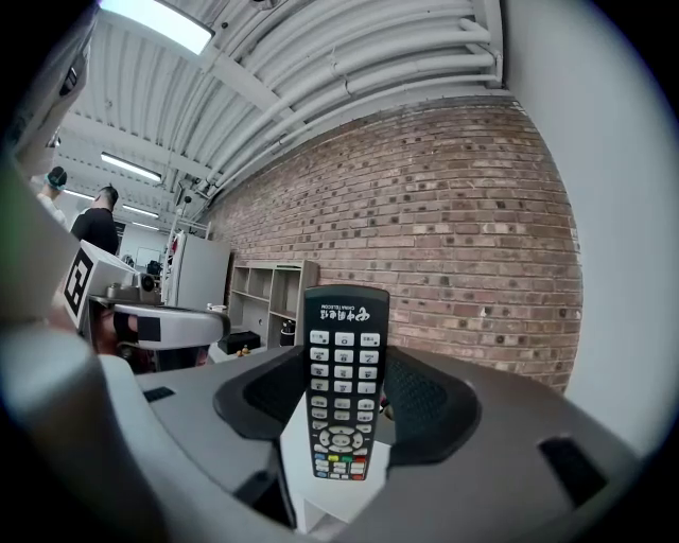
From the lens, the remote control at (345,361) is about 9.0cm away.
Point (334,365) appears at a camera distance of 9.1cm.
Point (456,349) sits 56.3cm from the camera.
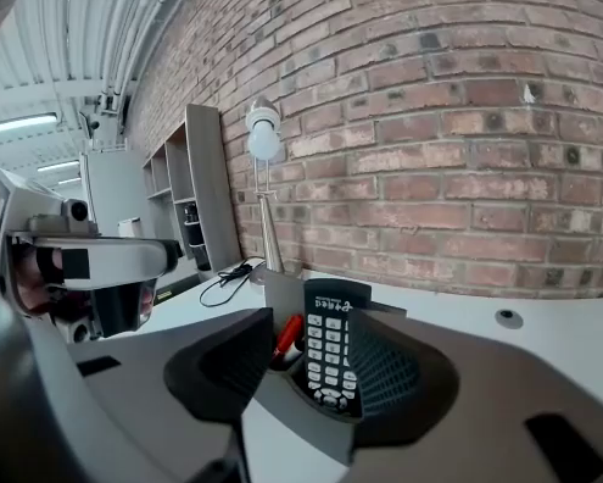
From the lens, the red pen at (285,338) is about 18.6cm away.
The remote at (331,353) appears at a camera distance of 13.2cm.
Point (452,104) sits 22.5cm from the camera.
